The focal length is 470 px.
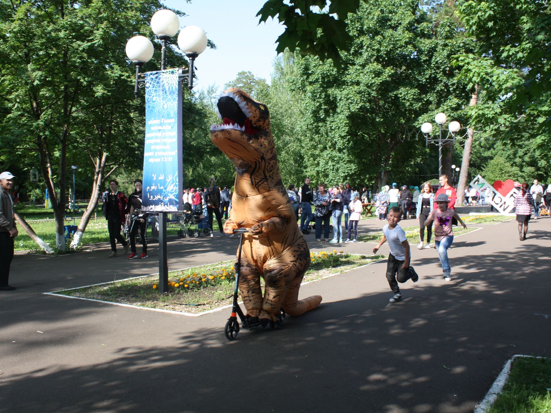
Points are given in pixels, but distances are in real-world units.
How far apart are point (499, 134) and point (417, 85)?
1611 centimetres

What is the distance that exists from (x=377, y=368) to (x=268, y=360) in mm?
1095

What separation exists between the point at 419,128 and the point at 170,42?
757 inches

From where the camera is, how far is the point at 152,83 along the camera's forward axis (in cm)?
843

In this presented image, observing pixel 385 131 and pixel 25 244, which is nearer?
pixel 25 244

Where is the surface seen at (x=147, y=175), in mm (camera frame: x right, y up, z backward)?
(-2286, 550, -8295)

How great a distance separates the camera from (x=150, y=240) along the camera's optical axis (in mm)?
16527

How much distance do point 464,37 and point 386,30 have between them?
4695 millimetres

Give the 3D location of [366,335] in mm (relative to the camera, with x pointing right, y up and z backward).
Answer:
(1072, -1524, -5505)

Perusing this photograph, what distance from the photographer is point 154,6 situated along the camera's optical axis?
14.2 meters

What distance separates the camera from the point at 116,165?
15.9 meters

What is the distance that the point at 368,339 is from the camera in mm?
5356

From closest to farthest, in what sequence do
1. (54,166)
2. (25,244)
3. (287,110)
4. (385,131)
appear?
1. (25,244)
2. (54,166)
3. (385,131)
4. (287,110)

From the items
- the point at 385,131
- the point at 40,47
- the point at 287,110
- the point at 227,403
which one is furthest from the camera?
the point at 287,110

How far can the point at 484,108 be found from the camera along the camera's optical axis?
1346 cm

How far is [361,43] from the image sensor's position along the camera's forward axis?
29009 millimetres

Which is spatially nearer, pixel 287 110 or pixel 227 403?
pixel 227 403

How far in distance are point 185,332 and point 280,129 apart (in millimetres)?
36365

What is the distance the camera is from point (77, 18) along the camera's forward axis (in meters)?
11.5

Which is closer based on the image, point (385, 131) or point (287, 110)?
point (385, 131)

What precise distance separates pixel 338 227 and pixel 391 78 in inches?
699

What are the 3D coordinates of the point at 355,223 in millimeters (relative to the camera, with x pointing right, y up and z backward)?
(2615, -554, -15215)

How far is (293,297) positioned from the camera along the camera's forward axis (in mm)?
5978
